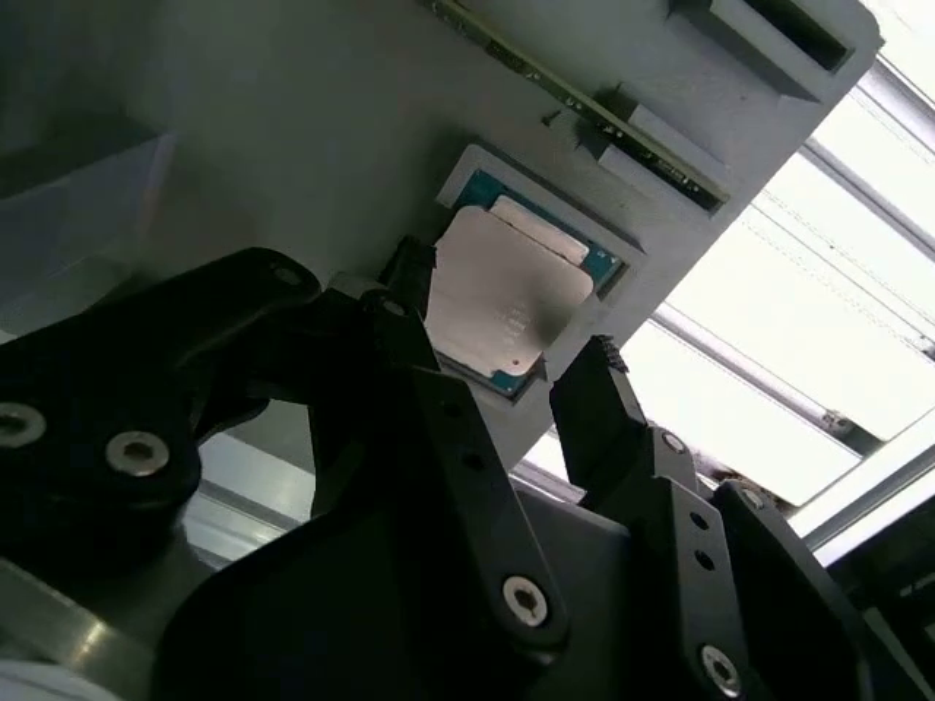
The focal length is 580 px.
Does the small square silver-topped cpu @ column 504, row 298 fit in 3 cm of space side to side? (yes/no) no
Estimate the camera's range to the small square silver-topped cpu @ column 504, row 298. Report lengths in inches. 6.2
